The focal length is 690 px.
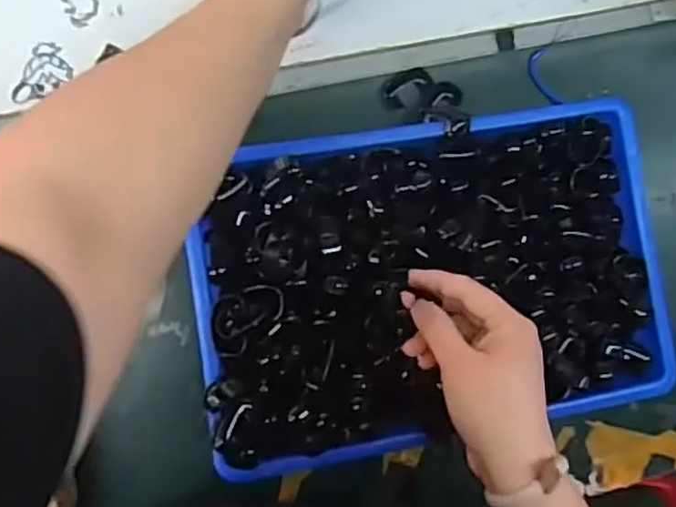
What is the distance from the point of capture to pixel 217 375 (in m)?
0.539

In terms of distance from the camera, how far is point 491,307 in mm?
439

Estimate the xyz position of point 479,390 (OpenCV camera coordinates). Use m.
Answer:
(0.087, 0.080, 0.418)

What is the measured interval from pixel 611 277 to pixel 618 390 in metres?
0.091

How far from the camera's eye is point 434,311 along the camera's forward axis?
45.7 centimetres

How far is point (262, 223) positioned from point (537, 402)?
24.6 cm

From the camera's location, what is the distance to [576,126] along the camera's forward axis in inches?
21.51

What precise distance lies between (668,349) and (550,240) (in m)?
0.130

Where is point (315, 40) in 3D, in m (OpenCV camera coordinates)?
(-0.017, -0.181, 0.569)

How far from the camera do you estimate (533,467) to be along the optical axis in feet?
1.301

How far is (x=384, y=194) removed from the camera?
0.554 meters

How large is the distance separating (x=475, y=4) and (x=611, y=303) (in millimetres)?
279

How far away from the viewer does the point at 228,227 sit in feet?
1.807

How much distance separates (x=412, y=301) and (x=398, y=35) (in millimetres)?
241

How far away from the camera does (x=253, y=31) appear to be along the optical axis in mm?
397

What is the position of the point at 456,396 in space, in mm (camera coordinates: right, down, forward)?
(74, 85, 423)

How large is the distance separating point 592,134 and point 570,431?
26.1 cm

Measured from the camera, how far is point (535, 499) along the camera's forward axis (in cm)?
39.4
